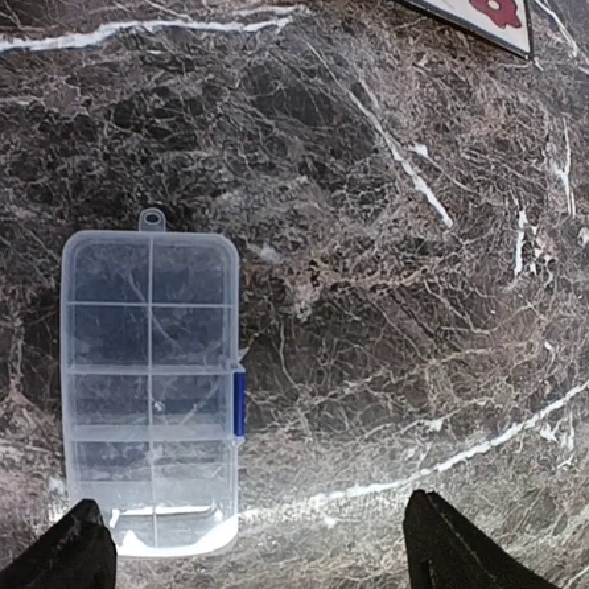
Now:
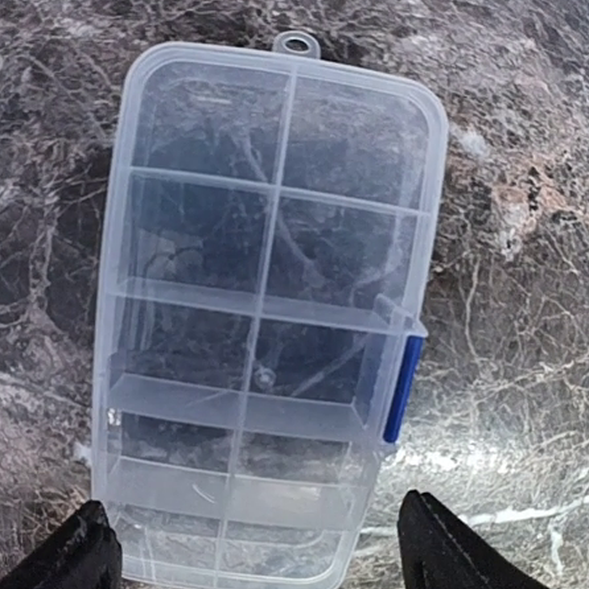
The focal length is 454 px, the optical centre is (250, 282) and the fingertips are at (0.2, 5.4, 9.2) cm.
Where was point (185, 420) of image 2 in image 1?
[118, 446]
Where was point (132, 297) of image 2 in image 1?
[79, 374]
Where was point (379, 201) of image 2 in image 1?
[210, 302]
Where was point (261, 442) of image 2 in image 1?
[167, 457]
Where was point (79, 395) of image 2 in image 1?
[49, 444]
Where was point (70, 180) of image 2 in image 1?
[29, 309]
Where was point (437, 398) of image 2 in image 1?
[274, 413]
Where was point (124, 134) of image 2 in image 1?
[64, 284]
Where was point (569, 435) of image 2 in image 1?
[386, 426]
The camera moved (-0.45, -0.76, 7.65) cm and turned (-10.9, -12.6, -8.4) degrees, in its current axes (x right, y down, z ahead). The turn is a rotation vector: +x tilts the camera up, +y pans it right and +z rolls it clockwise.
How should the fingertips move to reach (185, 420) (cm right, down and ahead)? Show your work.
In image 1: (118, 446)
Lens distortion: too large to triangulate
Estimated depth ≈ 10.4 cm
Right of the camera = (x − centre x) × depth / focal length = (185 − 250) × 10.4 / 454 = -1.5 cm
Down from the camera = (y − centre y) × depth / focal length = (420 − 282) × 10.4 / 454 = 3.2 cm
Offset = (right, down, depth) − fingertips = (-1.5, 3.2, 10.4) − (0.2, 5.4, 9.2) = (-1.7, -2.2, 1.2) cm
Between the fingers? no
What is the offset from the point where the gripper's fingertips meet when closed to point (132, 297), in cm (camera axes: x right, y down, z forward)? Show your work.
In image 1: (79, 374)
Lens distortion: too large to triangulate
Estimated depth ≈ 10.5 cm
Right of the camera = (x − centre x) × depth / focal length = (132 − 250) × 10.5 / 454 = -2.7 cm
Down from the camera = (y − centre y) × depth / focal length = (297 − 282) × 10.5 / 454 = 0.3 cm
Offset = (right, down, depth) − fingertips = (-2.7, 0.3, 10.5) − (0.2, 5.4, 9.2) = (-2.9, -5.1, 1.3) cm
Between the fingers? no
